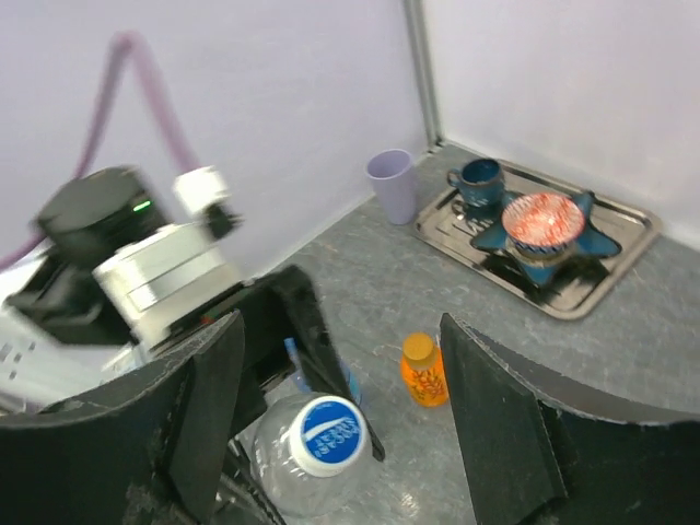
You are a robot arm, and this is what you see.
<question>Which arrow key, right or left, moves a cursor on this image from the blue-capped bottle @ [312, 445] toward the small orange bottle @ [421, 361]?</question>
<answer>right</answer>
<question>Does the small orange bottle @ [421, 361] fail to be farther from the camera than the blue-capped bottle @ [312, 445]?</question>
<answer>no</answer>
